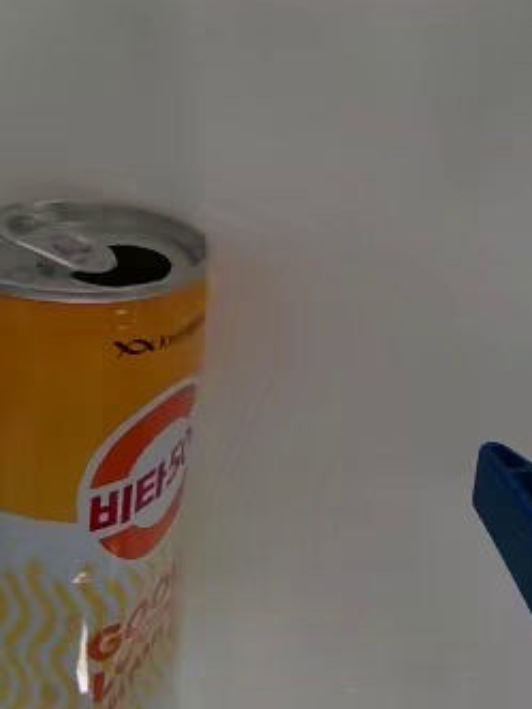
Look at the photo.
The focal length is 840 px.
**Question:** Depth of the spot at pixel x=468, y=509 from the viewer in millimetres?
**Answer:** approximately 193 mm

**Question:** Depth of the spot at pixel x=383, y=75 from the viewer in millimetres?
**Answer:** approximately 158 mm

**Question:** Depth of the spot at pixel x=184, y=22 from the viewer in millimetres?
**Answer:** approximately 162 mm

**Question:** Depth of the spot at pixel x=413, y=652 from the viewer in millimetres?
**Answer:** approximately 212 mm

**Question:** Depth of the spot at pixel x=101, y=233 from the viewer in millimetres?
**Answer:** approximately 169 mm

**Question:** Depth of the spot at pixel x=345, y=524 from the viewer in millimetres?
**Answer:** approximately 202 mm

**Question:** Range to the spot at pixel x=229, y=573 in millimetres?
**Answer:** approximately 216 mm

